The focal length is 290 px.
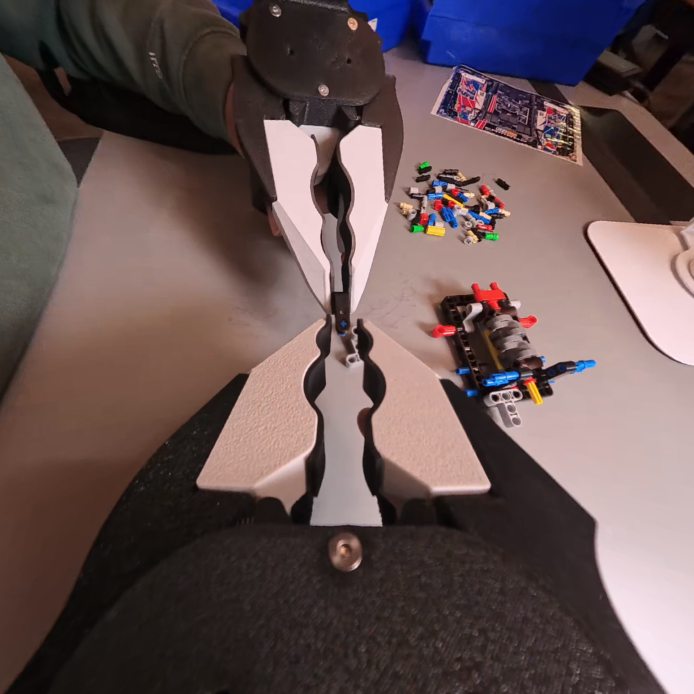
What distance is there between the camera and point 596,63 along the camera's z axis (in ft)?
1.587

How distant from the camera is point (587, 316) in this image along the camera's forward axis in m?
0.253

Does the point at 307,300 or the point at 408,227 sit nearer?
the point at 307,300

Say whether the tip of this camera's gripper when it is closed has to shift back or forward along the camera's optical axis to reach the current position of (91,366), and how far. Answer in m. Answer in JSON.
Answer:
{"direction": "forward", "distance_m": 0.027}

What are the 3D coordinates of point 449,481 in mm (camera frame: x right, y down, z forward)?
(23, 30, 64)

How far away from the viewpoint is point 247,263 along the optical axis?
0.231 m

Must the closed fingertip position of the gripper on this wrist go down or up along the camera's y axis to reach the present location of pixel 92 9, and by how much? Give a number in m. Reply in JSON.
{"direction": "up", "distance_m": 0.239}

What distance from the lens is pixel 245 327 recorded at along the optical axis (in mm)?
206

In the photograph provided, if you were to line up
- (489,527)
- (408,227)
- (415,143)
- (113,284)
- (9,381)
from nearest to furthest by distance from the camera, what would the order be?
1. (489,527)
2. (9,381)
3. (113,284)
4. (408,227)
5. (415,143)

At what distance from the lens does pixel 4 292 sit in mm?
166

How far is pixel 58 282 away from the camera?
7.97 inches

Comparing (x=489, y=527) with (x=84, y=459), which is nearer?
(x=489, y=527)

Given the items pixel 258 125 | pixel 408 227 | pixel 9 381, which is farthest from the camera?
pixel 408 227

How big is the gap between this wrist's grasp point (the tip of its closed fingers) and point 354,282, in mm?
23

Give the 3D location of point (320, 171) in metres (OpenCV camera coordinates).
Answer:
(-0.017, -0.111, 0.183)

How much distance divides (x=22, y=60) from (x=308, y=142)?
0.319m

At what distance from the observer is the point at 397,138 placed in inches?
6.49

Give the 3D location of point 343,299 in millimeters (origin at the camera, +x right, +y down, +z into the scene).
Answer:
(-2, -26, 158)

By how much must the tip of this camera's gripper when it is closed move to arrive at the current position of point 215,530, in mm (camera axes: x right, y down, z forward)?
(-25, 50, -97)

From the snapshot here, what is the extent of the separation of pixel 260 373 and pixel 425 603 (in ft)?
0.237

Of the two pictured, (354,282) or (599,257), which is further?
(599,257)

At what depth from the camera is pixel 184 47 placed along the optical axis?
208 millimetres

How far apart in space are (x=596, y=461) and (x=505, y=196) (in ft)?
0.888

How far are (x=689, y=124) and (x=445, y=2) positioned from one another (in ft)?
5.735

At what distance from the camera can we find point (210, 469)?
0.218 feet

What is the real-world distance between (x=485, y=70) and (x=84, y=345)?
0.640m

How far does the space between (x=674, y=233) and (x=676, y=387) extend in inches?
8.12
